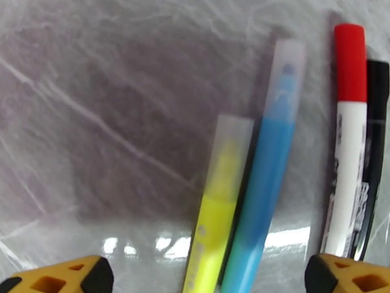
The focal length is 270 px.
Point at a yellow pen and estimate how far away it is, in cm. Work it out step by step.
Location: (216, 225)
Edges: (197, 219), (231, 227)
Size in the image = sqrt((231 - 197)**2 + (227 - 219)**2) = 35 px
Physical size ~ 1.5 cm
Distance from the camera = focal length * physical size / size in the image = 270 * 1.5 / 35 = 11.6 cm
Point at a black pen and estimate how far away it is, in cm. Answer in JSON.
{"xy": [374, 142], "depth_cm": 11.6}
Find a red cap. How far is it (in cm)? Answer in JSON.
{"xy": [349, 63], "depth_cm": 10.9}
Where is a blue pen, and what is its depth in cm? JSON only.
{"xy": [267, 168], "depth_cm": 11.1}
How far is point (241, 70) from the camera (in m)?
0.117
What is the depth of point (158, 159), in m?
0.118
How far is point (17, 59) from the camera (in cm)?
10.2
